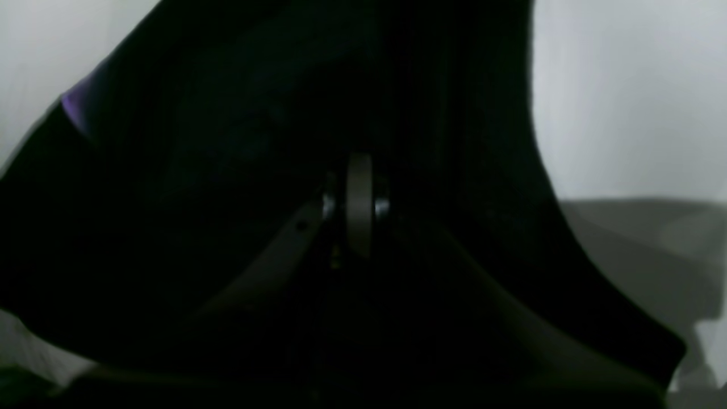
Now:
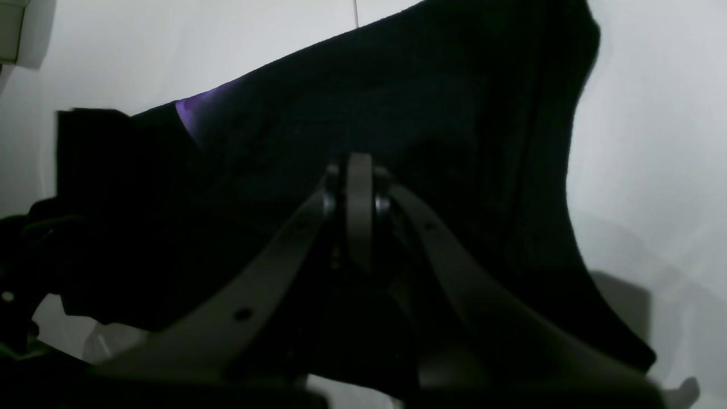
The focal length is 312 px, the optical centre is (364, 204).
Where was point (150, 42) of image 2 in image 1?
[15, 46]
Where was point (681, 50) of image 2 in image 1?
out of view
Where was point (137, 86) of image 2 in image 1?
[17, 97]
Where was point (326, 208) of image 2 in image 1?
on the gripper
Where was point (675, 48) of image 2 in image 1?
out of view
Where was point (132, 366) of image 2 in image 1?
on the gripper
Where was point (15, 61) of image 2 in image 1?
out of view
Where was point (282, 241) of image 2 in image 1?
on the gripper
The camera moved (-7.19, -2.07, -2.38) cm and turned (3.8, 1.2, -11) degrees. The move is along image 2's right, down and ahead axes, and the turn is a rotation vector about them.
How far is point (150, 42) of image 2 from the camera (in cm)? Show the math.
Match in image 1: (15, 46)
Lens distortion: too large to triangulate
Estimated depth ≈ 27.7 cm
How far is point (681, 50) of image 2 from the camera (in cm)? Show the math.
Match in image 1: out of view, so can't triangulate
Estimated depth ≈ 11.8 cm
